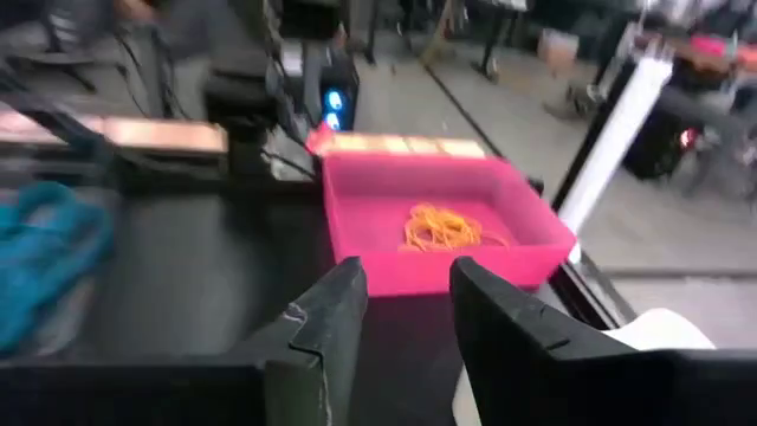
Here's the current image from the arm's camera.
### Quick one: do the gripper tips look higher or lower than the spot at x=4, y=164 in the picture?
Lower

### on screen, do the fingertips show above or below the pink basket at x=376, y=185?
Below

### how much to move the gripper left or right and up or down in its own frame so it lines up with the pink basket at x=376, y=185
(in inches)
Left: 0.5 inches / down: 3.6 inches

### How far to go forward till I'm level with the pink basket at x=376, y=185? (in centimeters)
~39.5 centimeters

